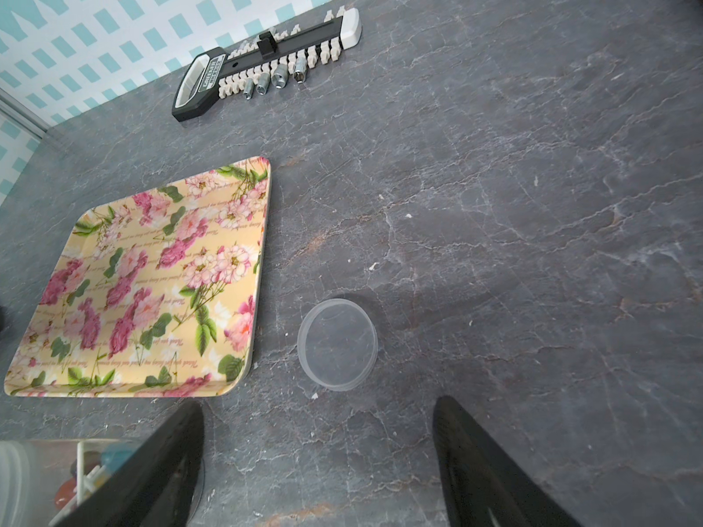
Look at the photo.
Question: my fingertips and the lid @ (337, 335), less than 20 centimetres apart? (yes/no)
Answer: yes

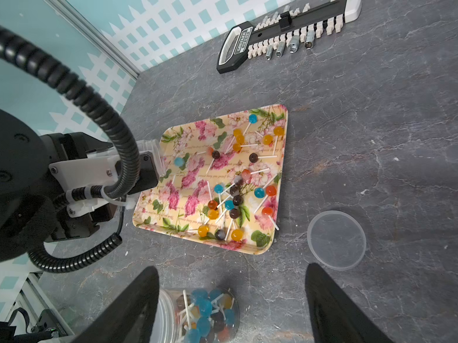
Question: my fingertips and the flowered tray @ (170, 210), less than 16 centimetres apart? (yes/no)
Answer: no

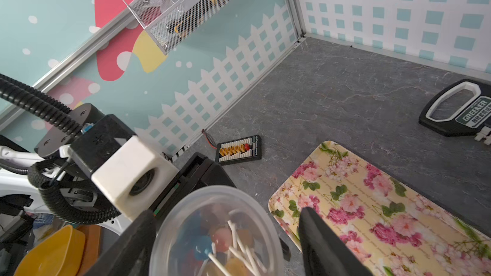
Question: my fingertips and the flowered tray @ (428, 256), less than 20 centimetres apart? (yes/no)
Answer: no

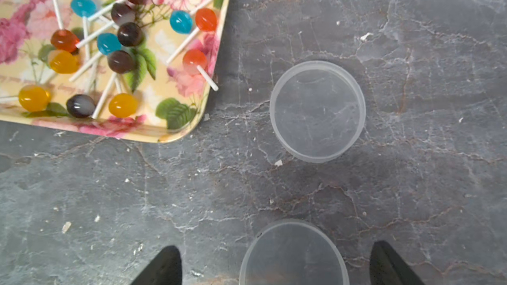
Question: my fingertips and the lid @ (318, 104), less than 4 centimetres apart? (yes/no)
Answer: no

